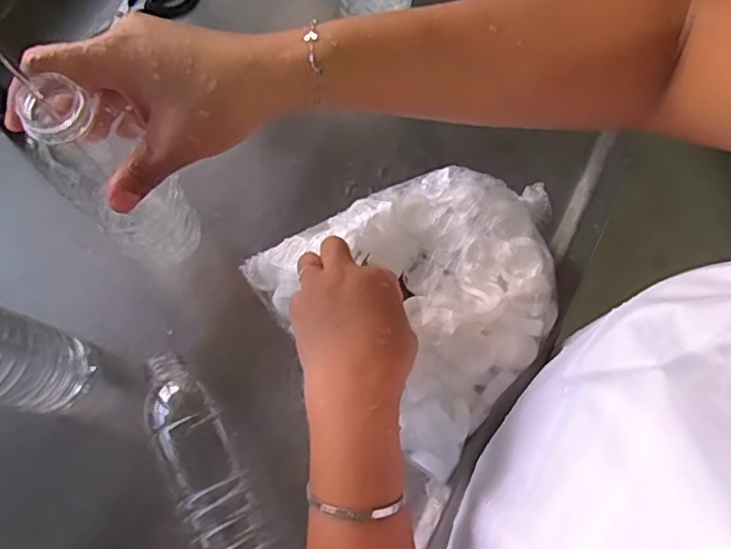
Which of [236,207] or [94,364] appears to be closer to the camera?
[94,364]

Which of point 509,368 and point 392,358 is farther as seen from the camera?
point 509,368

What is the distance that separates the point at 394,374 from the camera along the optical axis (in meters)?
0.330

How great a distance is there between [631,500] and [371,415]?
0.138m

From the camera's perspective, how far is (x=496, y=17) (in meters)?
0.305

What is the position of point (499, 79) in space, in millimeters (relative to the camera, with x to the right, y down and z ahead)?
(71, -103, 309)

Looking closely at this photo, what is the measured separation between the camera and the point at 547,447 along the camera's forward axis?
286 millimetres

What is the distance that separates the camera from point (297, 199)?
0.531 metres

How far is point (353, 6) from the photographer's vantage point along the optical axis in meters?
0.528

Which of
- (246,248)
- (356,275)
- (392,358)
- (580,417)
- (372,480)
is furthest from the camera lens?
(246,248)

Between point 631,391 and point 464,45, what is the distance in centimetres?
18.8

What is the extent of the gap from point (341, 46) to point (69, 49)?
131 mm

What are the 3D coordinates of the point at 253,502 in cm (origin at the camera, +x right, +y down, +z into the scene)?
(-8.3, 16.9, 43.1)

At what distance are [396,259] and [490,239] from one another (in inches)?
3.13

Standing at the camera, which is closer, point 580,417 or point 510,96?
point 580,417

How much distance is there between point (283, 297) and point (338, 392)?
0.531 ft

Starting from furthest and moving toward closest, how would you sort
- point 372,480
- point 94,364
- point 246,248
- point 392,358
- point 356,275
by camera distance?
point 246,248, point 94,364, point 356,275, point 392,358, point 372,480

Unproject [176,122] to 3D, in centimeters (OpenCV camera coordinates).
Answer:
(-9.5, -7.6, 29.7)

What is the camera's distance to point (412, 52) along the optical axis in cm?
30.2

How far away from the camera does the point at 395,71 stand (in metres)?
0.306

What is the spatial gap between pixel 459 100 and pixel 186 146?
148 mm

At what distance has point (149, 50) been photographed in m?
0.289

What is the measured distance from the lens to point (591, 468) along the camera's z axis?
0.243 meters
